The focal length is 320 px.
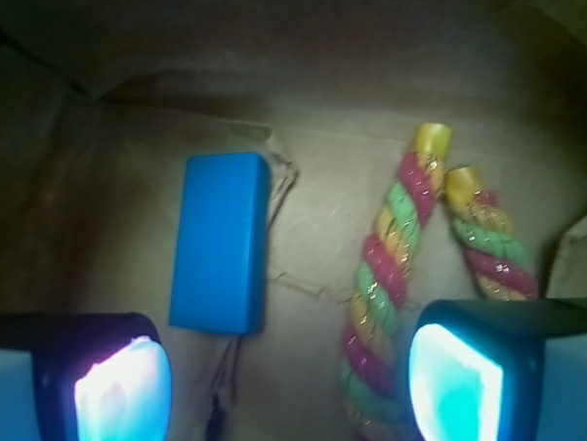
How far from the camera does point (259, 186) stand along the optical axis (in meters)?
0.113

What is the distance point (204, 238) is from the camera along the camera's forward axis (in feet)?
0.361

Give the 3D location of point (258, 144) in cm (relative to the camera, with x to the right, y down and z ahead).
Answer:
(-1.4, -3.0, 12.8)

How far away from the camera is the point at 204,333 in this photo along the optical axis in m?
0.119

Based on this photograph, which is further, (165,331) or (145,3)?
(165,331)

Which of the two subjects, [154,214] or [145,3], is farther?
[154,214]

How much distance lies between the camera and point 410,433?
101 mm

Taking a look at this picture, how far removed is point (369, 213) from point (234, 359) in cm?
7.5

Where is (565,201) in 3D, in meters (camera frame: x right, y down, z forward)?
(0.099, -0.007, 0.115)

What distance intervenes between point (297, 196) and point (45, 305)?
0.119m

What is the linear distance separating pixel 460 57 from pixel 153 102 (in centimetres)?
12.2

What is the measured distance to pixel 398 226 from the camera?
0.364 feet

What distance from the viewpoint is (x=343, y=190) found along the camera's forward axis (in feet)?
0.412

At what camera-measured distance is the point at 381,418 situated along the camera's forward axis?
0.335 ft

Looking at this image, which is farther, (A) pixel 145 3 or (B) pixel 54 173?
(B) pixel 54 173

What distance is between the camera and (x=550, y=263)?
11.3cm

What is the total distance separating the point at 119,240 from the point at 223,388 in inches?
2.92

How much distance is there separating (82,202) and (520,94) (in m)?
0.183

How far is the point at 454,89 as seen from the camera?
12.0cm

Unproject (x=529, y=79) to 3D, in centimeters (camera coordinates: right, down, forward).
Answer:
(8.4, -5.0, 11.0)

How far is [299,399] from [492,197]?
0.099m
